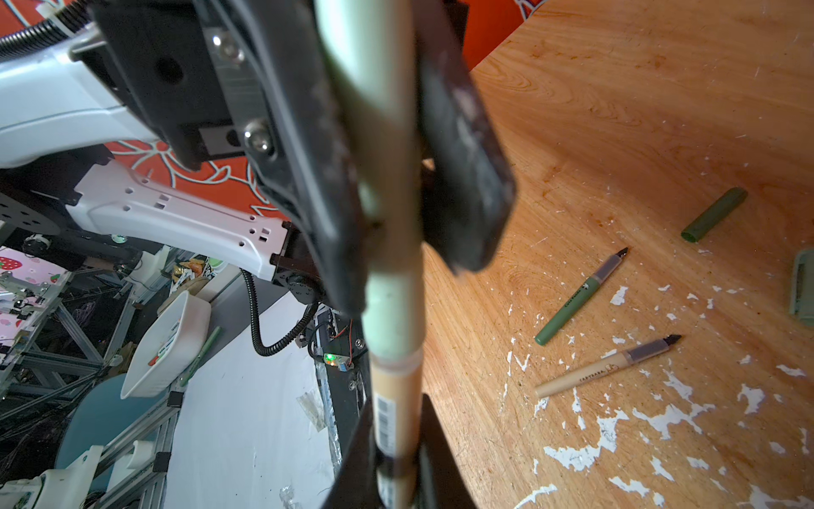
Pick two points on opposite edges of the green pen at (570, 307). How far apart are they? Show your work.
Actual span ≈ 12.4 cm
Endpoints: (538, 343), (625, 247)
Apparent span = √((625 − 538)² + (343 − 247)²) = 130 px
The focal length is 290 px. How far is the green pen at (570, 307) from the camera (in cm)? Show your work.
Distance from the camera = focal length × actual span ÷ apparent span = 290 × 12.4 ÷ 130 = 27.7 cm
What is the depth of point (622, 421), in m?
0.231
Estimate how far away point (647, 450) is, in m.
0.216
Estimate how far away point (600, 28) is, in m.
0.443
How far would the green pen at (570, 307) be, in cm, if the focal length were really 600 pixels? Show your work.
Distance from the camera = focal length × actual span ÷ apparent span = 600 × 12.4 ÷ 130 = 57.2 cm
